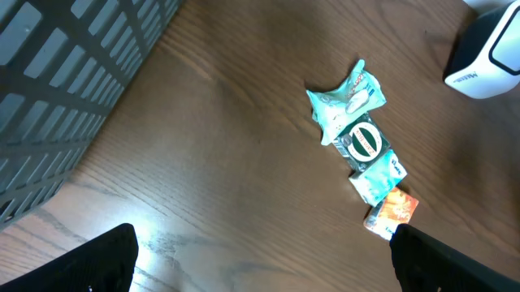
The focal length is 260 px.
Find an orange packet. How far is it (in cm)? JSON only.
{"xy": [392, 212], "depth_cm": 38.2}
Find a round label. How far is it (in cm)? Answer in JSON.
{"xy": [366, 147], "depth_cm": 37.6}
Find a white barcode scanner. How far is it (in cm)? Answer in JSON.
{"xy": [483, 70], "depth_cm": 38.6}
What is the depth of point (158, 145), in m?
0.333
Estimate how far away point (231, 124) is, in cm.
35.5
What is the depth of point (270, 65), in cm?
36.8
